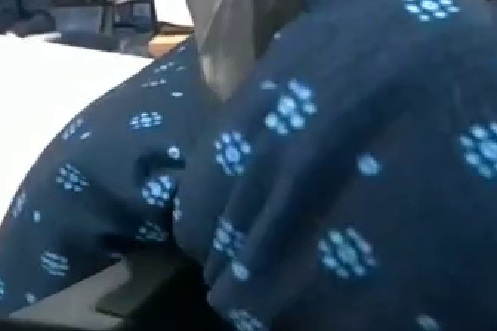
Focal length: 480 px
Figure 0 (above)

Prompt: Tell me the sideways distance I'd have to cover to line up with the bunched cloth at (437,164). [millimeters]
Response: Right: 5 mm

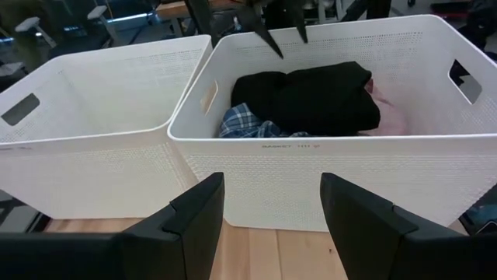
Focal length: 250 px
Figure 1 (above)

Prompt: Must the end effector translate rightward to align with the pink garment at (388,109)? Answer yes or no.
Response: Yes

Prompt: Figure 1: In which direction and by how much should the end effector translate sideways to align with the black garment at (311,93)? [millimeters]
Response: Right: 83 mm

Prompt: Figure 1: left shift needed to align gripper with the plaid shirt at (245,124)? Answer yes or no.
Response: Yes

